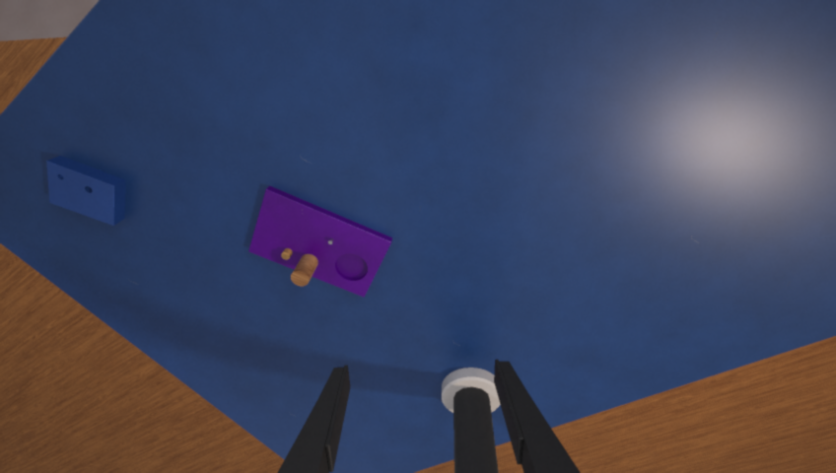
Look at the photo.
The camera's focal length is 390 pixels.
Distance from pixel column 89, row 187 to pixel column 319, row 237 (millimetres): 272
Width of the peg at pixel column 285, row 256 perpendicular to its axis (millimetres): 11
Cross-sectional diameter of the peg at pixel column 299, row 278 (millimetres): 22
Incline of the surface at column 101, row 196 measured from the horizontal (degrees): 0
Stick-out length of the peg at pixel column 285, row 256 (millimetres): 9
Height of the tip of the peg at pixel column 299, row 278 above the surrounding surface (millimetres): 37
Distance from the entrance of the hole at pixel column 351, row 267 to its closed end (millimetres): 7
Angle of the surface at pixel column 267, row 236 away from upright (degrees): 90
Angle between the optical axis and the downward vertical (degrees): 30
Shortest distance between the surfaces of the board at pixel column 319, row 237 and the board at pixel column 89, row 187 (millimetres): 158
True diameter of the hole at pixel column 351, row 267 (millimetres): 41
